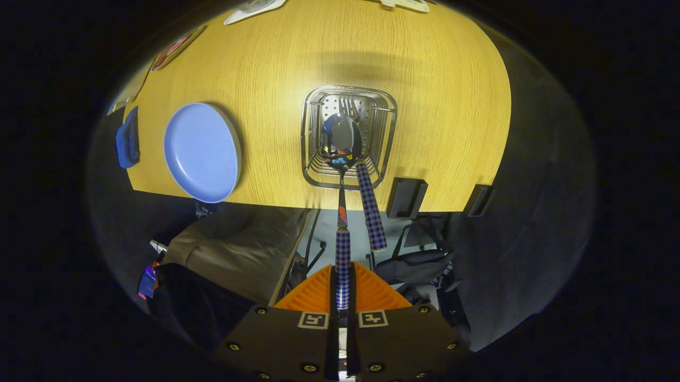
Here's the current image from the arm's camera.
Need depth of the surface at (221, 93) from the camera.
A. 8 cm B. 2 cm C. 4 cm D. 18 cm
=> D
Estimate the distance that separates the surface at (221, 93) and the surface at (275, 243).
A. 28 cm B. 43 cm
=> B
Guess how far the surface at (316, 289) is from the lens.
A. 10 cm B. 6 cm C. 28 cm D. 16 cm
=> A
Can you tell me whether the surface at (466, 140) or the surface at (285, 225) is closer to the camera?
A. the surface at (466, 140) B. the surface at (285, 225)
=> A
